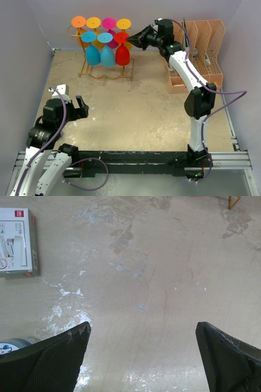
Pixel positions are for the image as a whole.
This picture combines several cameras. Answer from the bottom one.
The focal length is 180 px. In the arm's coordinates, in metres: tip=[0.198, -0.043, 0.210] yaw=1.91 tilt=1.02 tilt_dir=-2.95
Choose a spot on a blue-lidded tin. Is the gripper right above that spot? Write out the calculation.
Blue-lidded tin: at (0, 345)
Where the gripper would land: (126, 325)
Offset right in the picture ~ -0.170 m
Offset up in the picture ~ -0.027 m
Picture right, in the arm's axes = (cos(yaw), sin(yaw)) = (cos(1.91), sin(1.91)) = (-0.333, 0.943)
Picture up, in the arm's axes = (-sin(yaw), cos(yaw)) = (-0.943, -0.333)
Move = offset right * picture right + offset up * picture up = -0.170 * (-0.333, 0.943) + (-0.027) * (-0.943, -0.333) = (0.082, -0.151) m
New position = tip + move = (0.198, -0.043) + (0.082, -0.151) = (0.280, -0.194) m
Distance to move = sqrt(0.082**2 + (-0.151)**2) = 0.172 m
Lined up (within 0.02 m)? 0.172 >= 0.02, so no
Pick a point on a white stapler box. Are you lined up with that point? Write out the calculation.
White stapler box: at (15, 241)
Where the gripper would land: (126, 325)
Offset right in the picture ~ -0.187 m
Offset up in the picture ~ 0.133 m
Picture right, in the arm's axes = (cos(yaw), sin(yaw)) = (cos(1.91), sin(1.91)) = (-0.333, 0.943)
Picture up, in the arm's axes = (-sin(yaw), cos(yaw)) = (-0.943, -0.333)
Move = offset right * picture right + offset up * picture up = -0.187 * (-0.333, 0.943) + 0.133 * (-0.943, -0.333) = (-0.063, -0.221) m
New position = tip + move = (0.198, -0.043) + (-0.063, -0.221) = (0.135, -0.264) m
Distance to move = sqrt((-0.063)**2 + (-0.221)**2) = 0.230 m
Lined up (within 0.02 m)? 0.230 >= 0.02, so no
